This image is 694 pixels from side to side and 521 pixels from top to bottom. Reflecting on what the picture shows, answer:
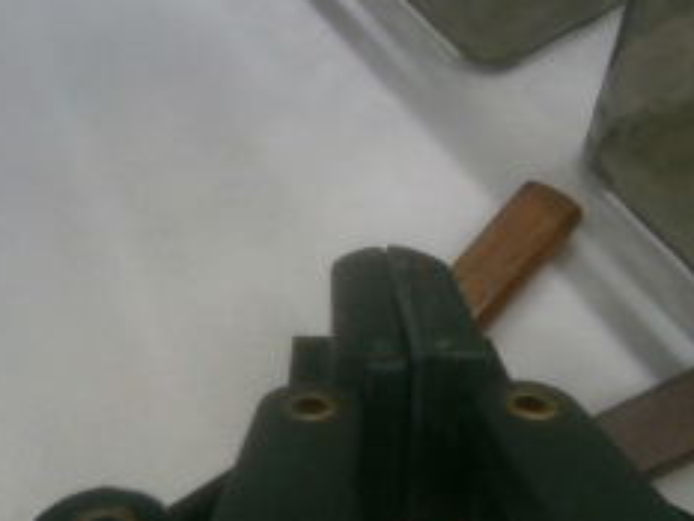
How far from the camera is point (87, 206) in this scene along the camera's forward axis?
181 mm

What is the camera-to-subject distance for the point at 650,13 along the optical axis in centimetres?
12.5

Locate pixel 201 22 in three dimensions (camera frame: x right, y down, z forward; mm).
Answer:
(-49, -81, 216)

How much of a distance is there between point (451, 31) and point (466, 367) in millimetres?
147

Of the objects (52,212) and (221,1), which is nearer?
(52,212)

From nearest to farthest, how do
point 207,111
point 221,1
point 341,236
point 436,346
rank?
point 436,346, point 341,236, point 207,111, point 221,1

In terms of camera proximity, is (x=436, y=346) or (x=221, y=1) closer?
(x=436, y=346)

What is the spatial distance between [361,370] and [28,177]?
158mm

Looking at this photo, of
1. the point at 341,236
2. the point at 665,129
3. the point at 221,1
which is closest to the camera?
the point at 665,129

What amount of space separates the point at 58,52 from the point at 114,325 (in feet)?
0.36

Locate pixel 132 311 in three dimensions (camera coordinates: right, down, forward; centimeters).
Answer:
(-5.5, 1.3, 16.3)

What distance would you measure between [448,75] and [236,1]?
0.08 metres

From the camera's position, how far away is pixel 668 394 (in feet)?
0.42

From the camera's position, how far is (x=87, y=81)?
8.13 inches

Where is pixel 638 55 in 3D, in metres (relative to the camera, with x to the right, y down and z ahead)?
(0.059, -0.042, 0.133)

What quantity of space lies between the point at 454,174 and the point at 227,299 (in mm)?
68

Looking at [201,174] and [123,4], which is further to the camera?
[123,4]

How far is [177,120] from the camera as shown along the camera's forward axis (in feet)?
0.64

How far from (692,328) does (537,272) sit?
0.04m

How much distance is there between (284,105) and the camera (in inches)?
7.61

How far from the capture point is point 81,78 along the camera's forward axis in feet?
0.68

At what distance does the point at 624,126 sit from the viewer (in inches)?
5.83

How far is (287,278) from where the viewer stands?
16.3cm
